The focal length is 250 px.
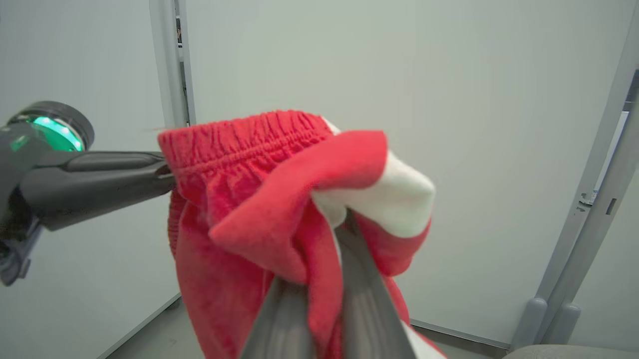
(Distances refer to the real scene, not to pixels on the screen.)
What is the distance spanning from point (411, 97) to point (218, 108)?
51.4cm

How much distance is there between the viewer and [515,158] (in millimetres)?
500

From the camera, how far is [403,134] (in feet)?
1.84

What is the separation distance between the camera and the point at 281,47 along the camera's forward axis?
58.6 centimetres

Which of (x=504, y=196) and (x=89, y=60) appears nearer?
(x=89, y=60)

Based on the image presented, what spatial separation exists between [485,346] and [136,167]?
93.5 cm

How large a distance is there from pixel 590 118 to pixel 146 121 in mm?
932

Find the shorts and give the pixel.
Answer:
(279,210)

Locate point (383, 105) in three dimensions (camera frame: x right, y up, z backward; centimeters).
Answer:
(14.7, 16.6, -55.6)

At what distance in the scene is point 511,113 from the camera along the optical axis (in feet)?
1.58

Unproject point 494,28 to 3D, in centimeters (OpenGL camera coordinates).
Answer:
(33.5, 28.7, -45.0)

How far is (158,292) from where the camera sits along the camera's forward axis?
2.181 feet

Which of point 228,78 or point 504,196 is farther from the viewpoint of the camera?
point 228,78

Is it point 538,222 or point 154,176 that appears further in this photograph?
point 538,222

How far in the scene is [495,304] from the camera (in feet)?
1.94

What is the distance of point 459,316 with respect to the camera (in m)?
0.63

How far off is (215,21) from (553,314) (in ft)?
3.60

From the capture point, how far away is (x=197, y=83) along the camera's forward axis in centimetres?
69.1
